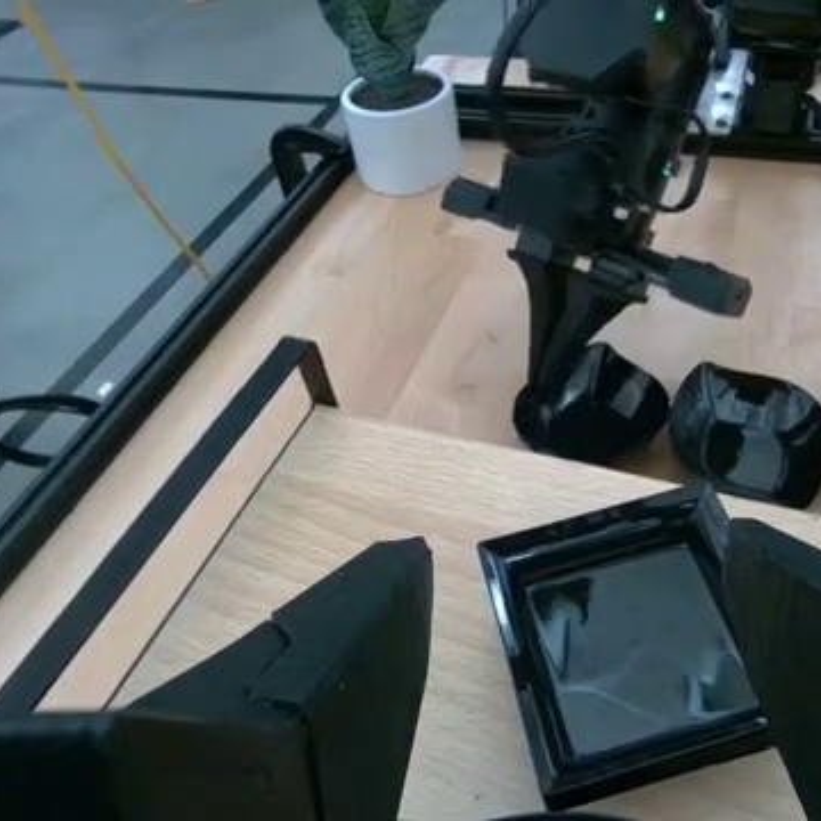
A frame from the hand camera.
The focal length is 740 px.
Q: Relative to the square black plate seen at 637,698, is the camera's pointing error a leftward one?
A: Yes.
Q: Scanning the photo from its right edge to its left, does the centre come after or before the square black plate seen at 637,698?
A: After.
